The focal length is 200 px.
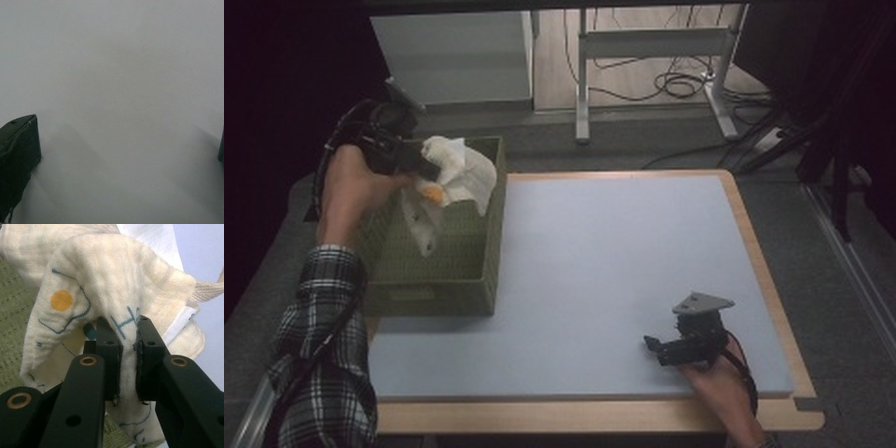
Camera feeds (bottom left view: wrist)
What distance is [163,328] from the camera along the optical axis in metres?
0.133

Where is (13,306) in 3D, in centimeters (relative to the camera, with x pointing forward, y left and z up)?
(35.0, 17.2, 5.1)

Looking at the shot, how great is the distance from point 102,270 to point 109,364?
0.044 meters

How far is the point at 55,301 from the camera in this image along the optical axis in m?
0.111

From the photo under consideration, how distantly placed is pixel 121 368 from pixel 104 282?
4.1 cm

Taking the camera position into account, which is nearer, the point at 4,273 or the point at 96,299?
the point at 96,299

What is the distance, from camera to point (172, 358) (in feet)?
0.264

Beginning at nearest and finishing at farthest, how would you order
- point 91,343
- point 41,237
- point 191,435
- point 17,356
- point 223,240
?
point 191,435
point 91,343
point 41,237
point 17,356
point 223,240

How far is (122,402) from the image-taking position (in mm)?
97

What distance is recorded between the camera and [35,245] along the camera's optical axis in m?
0.127

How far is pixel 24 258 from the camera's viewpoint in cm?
13.4

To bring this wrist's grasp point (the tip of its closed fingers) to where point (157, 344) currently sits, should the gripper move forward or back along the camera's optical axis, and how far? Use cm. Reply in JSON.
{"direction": "back", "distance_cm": 2.7}

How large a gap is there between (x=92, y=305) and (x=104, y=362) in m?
0.042

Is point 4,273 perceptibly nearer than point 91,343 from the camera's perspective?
No

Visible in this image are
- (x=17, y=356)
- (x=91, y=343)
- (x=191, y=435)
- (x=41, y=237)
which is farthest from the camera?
(x=17, y=356)

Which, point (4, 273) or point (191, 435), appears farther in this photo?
point (4, 273)

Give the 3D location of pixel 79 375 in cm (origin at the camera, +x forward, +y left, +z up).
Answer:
(6.9, 1.1, -1.4)

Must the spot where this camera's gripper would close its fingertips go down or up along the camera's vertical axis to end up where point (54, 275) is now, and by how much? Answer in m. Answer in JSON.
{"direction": "up", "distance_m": 0.034}

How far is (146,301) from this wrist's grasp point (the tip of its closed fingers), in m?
0.034

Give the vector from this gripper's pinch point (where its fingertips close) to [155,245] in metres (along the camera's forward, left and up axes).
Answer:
(0.083, -0.034, 0.089)

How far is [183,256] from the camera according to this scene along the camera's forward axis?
394mm

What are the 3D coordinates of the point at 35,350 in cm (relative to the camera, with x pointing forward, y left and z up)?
(12.8, 4.9, -0.9)

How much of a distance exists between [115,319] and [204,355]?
0.320 m

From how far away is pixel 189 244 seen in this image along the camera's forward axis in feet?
1.309

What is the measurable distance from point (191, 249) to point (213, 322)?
0.149 metres

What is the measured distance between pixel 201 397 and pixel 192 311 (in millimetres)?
89

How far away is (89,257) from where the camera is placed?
94 mm
